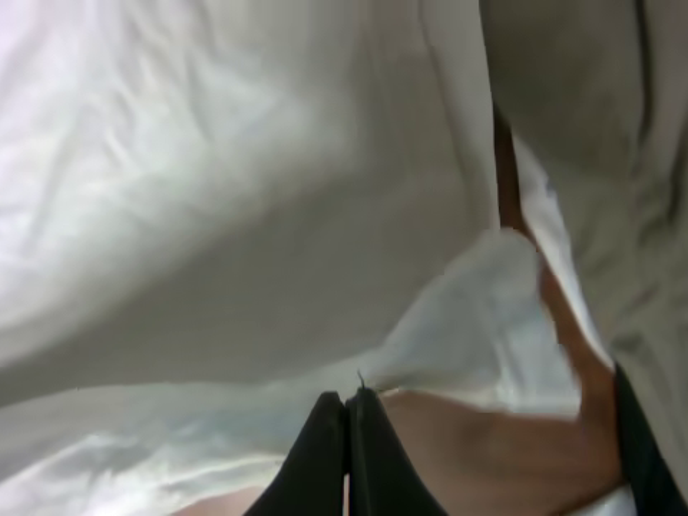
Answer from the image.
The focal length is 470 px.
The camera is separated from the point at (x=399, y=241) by 22.7 centimeters.
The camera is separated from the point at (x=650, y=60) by 19.2 centimeters.
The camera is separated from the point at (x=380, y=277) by 23.0 centimeters.
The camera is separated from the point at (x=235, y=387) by 23.8 centimeters.
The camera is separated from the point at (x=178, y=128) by 21.6 centimeters.
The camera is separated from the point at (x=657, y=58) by 19.0 centimeters.
